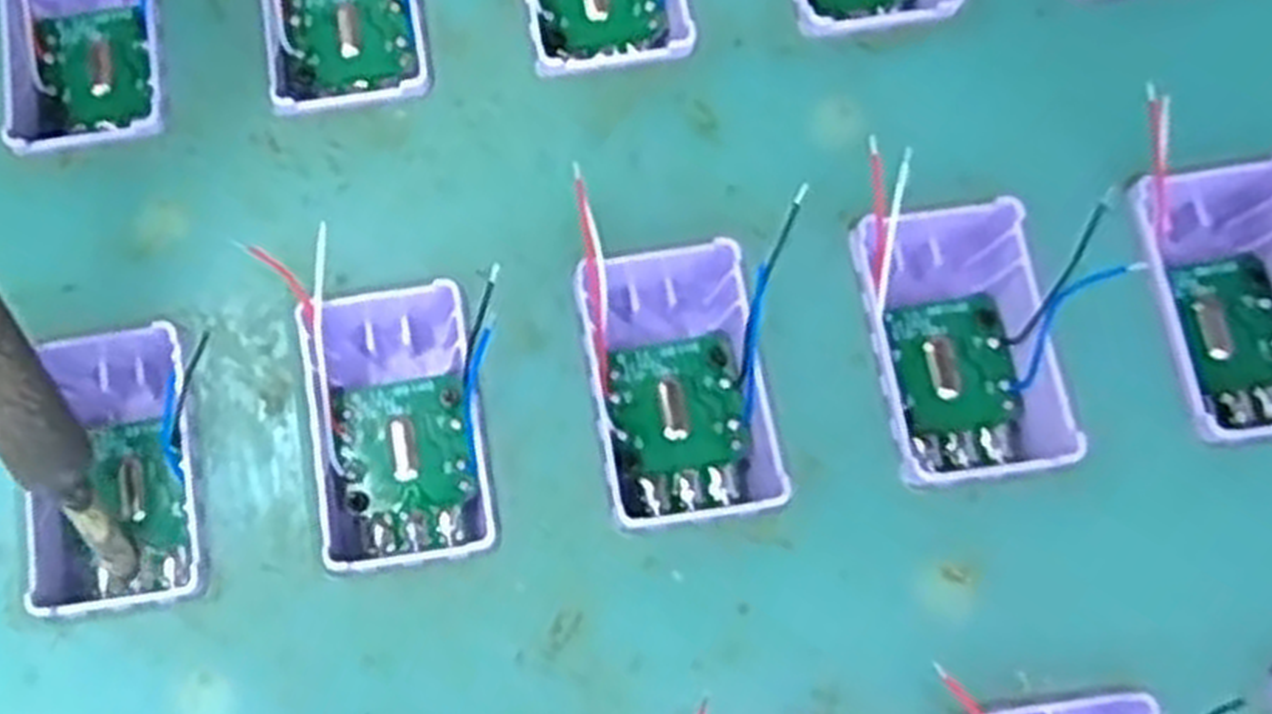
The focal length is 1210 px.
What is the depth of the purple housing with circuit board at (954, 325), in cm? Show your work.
Opposite edges: (930, 209), (996, 475)
Physical span ≈ 3.1 cm
Apparent span = √((996 - 930)² + (475 - 209)²) = 274 px
Depth = focal length × physical span / apparent span = 1210 × 3.1 / 274 = 13.7 cm
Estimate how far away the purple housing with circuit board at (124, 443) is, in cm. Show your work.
Opposite edges: (98, 333), (120, 608)
Physical span ≈ 3.1 cm
Apparent span = √((120 - 98)² + (608 - 333)²) = 276 px
Depth = focal length × physical span / apparent span = 1210 × 3.1 / 276 = 13.6 cm
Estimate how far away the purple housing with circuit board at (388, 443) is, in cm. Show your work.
Opposite edges: (375, 291), (409, 563)
Physical span ≈ 3.2 cm
Apparent span = √((409 - 375)² + (563 - 291)²) = 274 px
Depth = focal length × physical span / apparent span = 1210 × 3.2 / 274 = 14.1 cm
